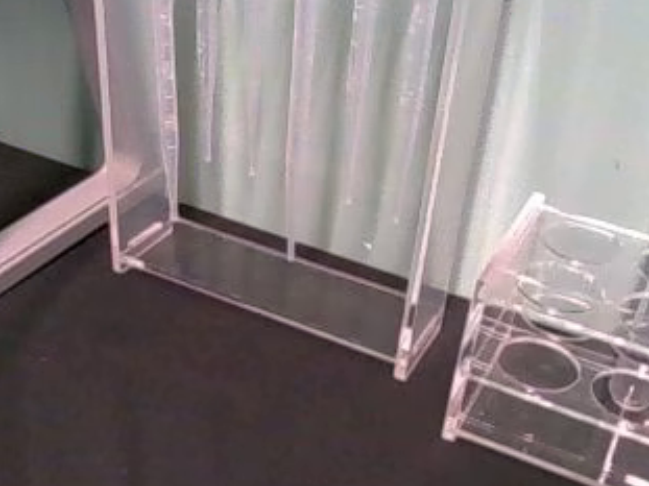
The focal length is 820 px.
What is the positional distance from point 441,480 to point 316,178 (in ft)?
0.555

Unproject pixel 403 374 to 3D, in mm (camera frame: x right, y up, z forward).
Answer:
(32, -55, 343)

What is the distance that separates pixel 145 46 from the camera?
1.180ft

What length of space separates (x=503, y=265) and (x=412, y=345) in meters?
0.054

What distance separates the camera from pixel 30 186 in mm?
465

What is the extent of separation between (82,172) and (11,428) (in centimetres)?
22.0

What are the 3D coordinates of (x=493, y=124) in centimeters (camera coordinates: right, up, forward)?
(7.1, 5.0, 35.6)

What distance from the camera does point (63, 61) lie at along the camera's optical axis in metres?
0.463

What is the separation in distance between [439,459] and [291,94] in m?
0.182

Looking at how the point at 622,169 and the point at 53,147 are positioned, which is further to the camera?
the point at 53,147

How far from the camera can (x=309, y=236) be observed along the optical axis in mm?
426

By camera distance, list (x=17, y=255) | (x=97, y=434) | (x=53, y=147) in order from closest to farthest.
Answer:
(x=97, y=434)
(x=17, y=255)
(x=53, y=147)

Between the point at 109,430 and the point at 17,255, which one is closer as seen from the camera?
the point at 109,430

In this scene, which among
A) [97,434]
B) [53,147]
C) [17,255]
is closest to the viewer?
[97,434]

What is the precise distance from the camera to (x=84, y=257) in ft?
1.328

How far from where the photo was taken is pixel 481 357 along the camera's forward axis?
13.63 inches

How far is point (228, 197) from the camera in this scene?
444 millimetres

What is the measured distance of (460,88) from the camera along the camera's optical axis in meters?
0.301

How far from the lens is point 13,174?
476 mm

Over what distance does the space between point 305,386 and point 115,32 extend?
168 millimetres

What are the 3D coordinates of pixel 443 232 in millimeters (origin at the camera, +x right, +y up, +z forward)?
(48, 4, 342)

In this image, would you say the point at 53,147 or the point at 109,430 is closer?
the point at 109,430

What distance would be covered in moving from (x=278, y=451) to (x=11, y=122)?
31.2cm
